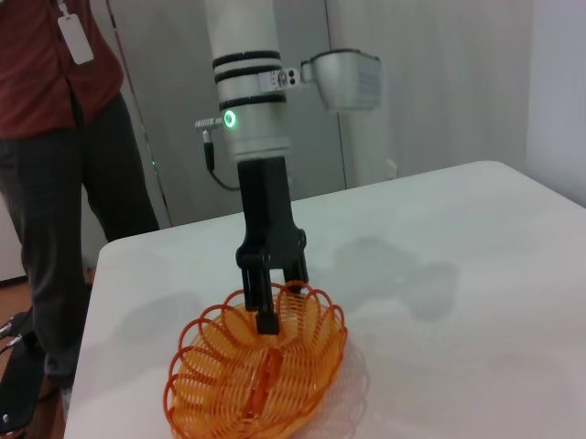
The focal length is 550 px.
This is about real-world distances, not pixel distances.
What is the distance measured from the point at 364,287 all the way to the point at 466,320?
0.362 ft

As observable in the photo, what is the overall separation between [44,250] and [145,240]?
0.640 meters

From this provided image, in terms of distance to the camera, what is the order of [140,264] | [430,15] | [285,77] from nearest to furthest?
[285,77], [140,264], [430,15]

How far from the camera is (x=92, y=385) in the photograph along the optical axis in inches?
19.65

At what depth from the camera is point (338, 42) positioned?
5.390 feet

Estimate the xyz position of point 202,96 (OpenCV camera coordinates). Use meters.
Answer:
(-0.290, -0.376, 1.676)

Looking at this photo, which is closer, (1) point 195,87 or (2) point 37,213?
(2) point 37,213

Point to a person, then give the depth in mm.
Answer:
(55, 137), 1147 mm

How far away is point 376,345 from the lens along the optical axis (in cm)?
50.8

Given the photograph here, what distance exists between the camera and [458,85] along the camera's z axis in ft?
3.358

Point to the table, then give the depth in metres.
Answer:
[110, 265], 0.686 metres

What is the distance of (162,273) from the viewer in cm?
65.7

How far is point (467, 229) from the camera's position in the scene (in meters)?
0.678

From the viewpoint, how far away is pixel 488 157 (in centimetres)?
97.7

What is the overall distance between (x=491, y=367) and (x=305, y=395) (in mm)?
162

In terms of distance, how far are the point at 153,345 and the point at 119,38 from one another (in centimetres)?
125.4

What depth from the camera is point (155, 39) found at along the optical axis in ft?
5.193

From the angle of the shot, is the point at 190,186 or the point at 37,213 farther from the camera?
the point at 190,186

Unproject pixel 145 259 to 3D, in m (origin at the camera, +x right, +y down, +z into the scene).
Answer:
(-0.191, 0.048, 0.691)
